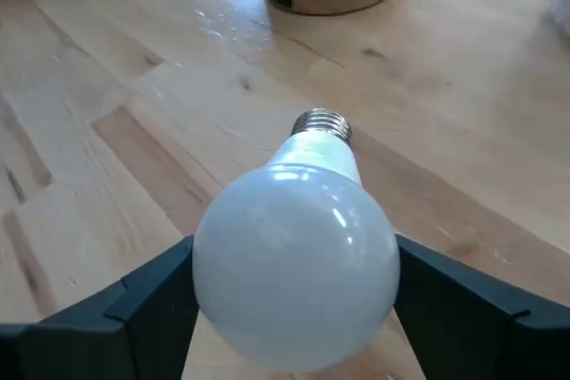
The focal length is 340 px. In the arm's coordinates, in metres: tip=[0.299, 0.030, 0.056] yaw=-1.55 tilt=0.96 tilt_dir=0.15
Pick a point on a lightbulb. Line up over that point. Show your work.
Lightbulb: at (296, 263)
Where the gripper would land: (296, 249)
Error right in the image: about 0.002 m
Error up in the image: about -0.015 m
Image right, in the arm's axes = (cos(yaw), sin(yaw)) = (cos(-1.55), sin(-1.55)) = (0.021, -1.000)
Image up, in the arm's axes = (-sin(yaw), cos(yaw)) = (1.000, 0.021)
Move = error right * image right + error up * image up = 0.002 * (0.021, -1.000) + (-0.015) * (1.000, 0.021) = (-0.015, -0.002) m
New position = tip + move = (0.299, 0.030) + (-0.015, -0.002) = (0.284, 0.028) m
Length of the move = sqrt((-0.015)^2 + (-0.002)^2) = 0.015 m
Already lined up (within 0.02 m)? 0.015 < 0.02, so yes
